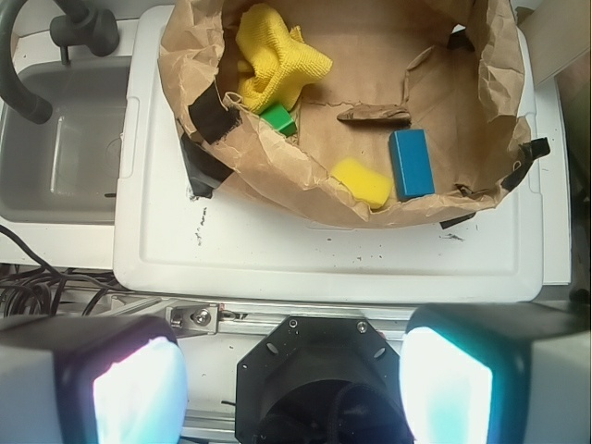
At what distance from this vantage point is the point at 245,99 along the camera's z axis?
268 mm

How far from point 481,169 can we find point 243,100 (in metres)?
0.214

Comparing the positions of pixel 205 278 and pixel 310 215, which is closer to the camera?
pixel 310 215

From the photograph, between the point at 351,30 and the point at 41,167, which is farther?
the point at 41,167

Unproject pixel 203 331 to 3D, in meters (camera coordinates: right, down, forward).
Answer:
(-0.069, 0.093, 0.269)

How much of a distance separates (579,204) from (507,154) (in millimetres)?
176

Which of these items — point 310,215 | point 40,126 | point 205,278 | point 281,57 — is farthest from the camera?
point 40,126

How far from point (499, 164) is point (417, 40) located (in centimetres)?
15.8

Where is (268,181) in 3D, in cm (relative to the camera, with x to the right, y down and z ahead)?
(-0.7, -2.6, 18.1)

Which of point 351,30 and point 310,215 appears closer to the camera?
point 310,215

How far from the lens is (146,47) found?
0.300 meters

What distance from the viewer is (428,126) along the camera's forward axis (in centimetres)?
28.6

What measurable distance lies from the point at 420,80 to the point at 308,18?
12.2 cm

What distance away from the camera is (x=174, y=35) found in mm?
195

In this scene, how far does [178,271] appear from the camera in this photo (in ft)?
0.919

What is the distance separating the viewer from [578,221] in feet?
0.918

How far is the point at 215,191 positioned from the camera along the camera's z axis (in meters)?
0.287

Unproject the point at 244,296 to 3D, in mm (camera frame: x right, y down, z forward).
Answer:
(-33, 64, 278)

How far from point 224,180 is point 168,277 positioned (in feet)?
0.378

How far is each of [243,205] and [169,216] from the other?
0.232 ft

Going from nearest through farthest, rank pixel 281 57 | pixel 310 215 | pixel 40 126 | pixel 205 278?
1. pixel 310 215
2. pixel 281 57
3. pixel 205 278
4. pixel 40 126

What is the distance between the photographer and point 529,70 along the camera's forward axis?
0.285 meters

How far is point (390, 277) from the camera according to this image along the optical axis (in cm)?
27.6
